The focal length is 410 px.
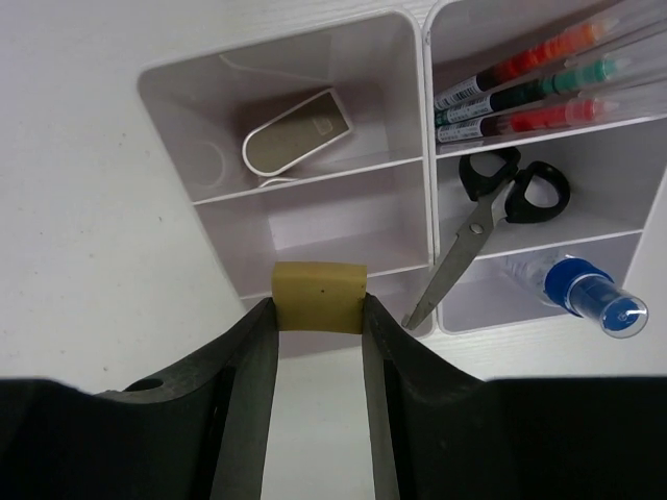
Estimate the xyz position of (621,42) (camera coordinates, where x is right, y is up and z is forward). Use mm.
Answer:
(103, 76, 147)

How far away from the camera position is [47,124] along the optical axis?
0.878 ft

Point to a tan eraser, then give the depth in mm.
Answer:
(319, 295), 149 mm

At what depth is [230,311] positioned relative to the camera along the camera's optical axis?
29.9cm

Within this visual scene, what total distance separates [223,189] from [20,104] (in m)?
0.179

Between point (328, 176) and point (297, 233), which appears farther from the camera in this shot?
point (297, 233)

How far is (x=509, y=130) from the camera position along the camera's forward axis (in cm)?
19.4

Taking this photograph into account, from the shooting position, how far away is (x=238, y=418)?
0.087m

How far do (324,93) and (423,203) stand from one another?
0.097 metres

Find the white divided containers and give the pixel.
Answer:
(422,156)

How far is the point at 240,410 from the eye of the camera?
0.088 meters

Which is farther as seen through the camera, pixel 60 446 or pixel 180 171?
pixel 180 171

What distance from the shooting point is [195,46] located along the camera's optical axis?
253 millimetres

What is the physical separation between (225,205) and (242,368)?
0.121m

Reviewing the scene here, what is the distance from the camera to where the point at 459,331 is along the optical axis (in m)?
0.219

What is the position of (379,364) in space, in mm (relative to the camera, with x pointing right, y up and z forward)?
(10, -25, 92)

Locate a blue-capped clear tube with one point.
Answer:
(590, 297)

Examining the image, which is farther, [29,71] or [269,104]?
[29,71]

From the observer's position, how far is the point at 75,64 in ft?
0.844

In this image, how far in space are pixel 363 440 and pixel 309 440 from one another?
0.043 m
